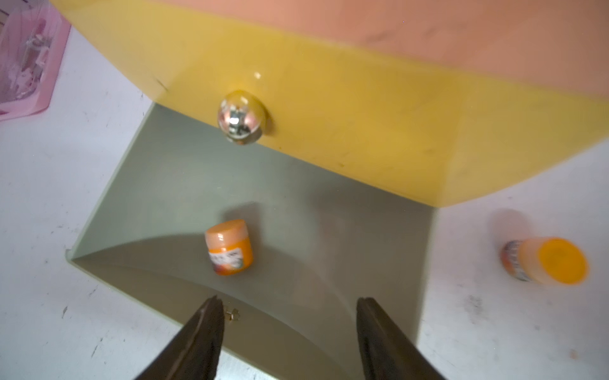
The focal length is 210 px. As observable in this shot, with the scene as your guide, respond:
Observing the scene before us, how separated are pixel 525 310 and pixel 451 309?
2.22 inches

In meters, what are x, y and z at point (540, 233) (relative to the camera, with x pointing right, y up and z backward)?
(0.220, -0.037, -0.190)

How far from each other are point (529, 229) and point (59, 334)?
1.558 feet

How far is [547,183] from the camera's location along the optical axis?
20.0 centimetres

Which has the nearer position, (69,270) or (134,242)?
(134,242)

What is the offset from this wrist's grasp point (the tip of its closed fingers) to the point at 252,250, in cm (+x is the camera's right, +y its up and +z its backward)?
(-4.1, -0.5, -11.3)

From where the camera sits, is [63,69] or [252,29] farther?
[63,69]

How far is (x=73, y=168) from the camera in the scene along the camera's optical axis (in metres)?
0.281

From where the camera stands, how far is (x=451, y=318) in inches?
7.17

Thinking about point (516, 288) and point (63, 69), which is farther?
point (63, 69)

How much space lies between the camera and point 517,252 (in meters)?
0.175

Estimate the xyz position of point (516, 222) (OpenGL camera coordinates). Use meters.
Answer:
(0.204, -0.028, -0.195)

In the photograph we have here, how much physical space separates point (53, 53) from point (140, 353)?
447 mm

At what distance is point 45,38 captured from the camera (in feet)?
1.145

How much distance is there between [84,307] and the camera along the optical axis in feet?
0.755

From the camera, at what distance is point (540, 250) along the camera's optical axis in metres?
0.158

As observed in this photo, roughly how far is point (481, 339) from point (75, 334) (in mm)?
388

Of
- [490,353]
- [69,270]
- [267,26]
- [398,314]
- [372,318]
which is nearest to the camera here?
[267,26]

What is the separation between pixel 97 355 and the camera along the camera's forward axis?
0.215m

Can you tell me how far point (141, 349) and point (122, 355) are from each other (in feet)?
0.067

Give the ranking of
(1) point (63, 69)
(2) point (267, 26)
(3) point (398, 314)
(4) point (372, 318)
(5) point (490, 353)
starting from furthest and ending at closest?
(1) point (63, 69)
(5) point (490, 353)
(3) point (398, 314)
(4) point (372, 318)
(2) point (267, 26)

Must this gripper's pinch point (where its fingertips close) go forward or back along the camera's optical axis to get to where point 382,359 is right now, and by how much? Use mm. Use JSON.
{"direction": "back", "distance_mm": 24}

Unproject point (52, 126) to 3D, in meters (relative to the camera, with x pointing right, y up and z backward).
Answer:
(-0.349, 0.086, -0.308)

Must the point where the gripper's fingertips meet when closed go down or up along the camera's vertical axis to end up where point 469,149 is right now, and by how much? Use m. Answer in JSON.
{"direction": "up", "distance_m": 0.061}

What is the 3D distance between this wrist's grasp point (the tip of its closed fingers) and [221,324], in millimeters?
31

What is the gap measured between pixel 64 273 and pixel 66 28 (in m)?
0.386

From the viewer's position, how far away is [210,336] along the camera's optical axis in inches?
2.86
